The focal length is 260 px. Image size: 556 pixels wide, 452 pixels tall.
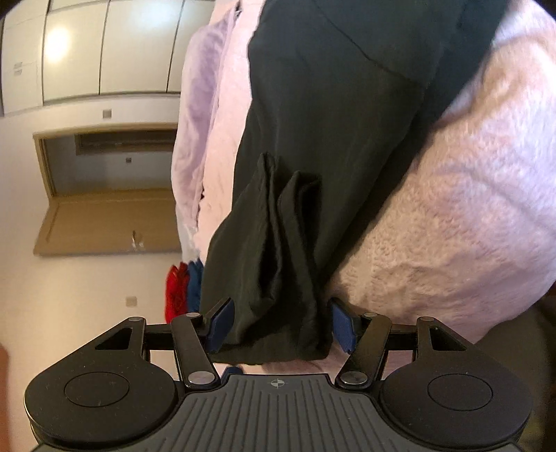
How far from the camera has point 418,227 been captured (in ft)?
0.407

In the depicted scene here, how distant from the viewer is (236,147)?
20.52 inches

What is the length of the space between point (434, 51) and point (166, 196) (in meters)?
2.590

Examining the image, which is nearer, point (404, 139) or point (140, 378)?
point (140, 378)

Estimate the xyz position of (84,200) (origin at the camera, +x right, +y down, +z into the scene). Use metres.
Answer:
(-1.992, -0.401, 2.064)

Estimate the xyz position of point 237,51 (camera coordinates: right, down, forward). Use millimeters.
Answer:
(-99, -446, 489)

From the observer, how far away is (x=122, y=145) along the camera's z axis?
2426mm

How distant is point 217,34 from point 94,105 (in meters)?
1.706

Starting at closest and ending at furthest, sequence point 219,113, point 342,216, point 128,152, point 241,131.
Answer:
point 342,216
point 241,131
point 219,113
point 128,152

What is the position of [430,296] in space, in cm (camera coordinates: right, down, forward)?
(8.2, 3.1, 12.1)

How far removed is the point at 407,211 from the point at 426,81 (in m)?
0.072

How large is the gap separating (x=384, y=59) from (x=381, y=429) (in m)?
0.160

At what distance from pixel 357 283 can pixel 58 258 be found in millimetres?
2570

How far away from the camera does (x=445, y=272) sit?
112 millimetres

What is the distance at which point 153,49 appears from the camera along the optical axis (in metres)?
1.406

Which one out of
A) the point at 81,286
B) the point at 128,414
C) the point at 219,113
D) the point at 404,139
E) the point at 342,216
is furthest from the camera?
the point at 81,286

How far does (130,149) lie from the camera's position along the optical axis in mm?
2465

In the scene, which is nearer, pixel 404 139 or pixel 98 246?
pixel 404 139

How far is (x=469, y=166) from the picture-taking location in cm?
9.6

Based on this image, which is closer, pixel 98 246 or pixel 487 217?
pixel 487 217

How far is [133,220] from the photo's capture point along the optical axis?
2.091 meters

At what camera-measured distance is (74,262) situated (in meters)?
1.743

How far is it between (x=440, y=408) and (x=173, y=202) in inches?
101.18
